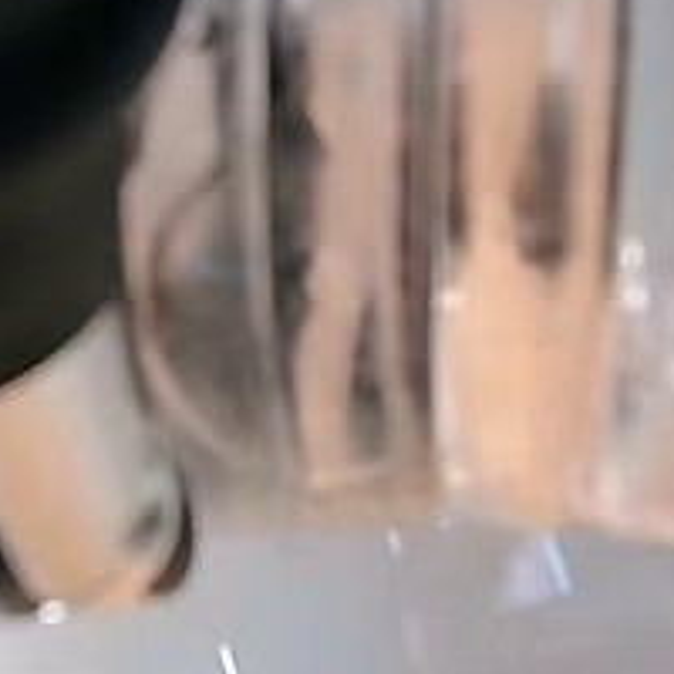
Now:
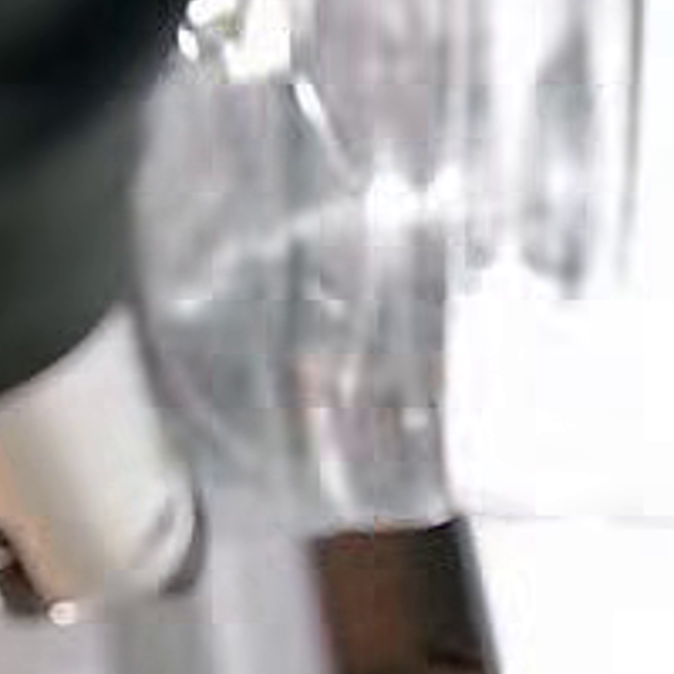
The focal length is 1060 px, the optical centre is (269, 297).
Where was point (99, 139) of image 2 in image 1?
on the gripper
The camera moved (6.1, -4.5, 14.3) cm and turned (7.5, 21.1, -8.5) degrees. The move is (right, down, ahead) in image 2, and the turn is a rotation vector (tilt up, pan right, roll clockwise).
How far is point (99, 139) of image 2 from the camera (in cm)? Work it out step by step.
Match in image 1: it moves with the camera, so can't triangulate
Estimated depth ≈ 8.1 cm
